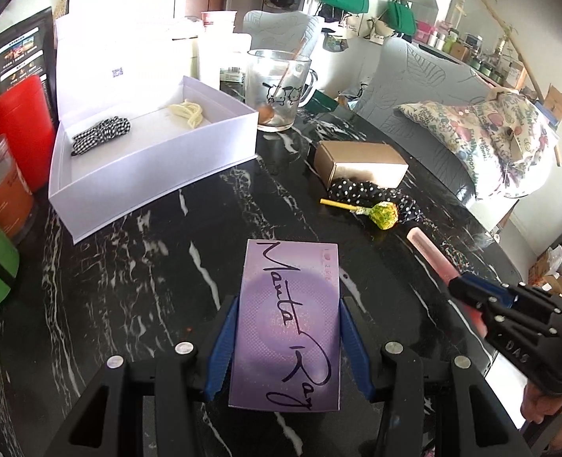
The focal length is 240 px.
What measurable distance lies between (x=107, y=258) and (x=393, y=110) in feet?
1.914

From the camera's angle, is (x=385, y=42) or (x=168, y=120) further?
(x=385, y=42)

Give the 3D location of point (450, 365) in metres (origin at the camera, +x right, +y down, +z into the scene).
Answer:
(0.060, 0.048, 0.060)

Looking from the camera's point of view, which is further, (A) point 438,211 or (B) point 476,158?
(B) point 476,158

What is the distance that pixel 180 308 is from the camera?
153mm

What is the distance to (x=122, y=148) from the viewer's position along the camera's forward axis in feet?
0.857

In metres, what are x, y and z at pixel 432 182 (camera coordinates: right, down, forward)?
(0.229, -0.072, 0.312)

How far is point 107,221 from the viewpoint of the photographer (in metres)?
0.185

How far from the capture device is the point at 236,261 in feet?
0.607

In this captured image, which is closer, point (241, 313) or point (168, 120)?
point (241, 313)

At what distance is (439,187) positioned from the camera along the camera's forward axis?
1.009 ft

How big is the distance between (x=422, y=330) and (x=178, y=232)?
222 mm

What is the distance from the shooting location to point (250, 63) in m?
0.248

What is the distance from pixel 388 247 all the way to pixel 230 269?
145 mm

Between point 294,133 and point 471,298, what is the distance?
29.8 cm

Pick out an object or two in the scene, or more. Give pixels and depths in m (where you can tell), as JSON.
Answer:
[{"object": "black marble table", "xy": [137, 270], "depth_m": 0.165}, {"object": "yellow lollipop", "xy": [382, 214], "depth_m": 0.215}, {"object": "checked scrunchie", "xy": [100, 133], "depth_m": 0.249}, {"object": "floral cushion", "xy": [480, 140], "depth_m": 0.316}, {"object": "red canister", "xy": [23, 125]}, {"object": "polka-dot scrunchie", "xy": [370, 191], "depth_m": 0.231}]

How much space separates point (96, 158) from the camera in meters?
0.245

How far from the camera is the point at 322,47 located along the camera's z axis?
166.8 centimetres
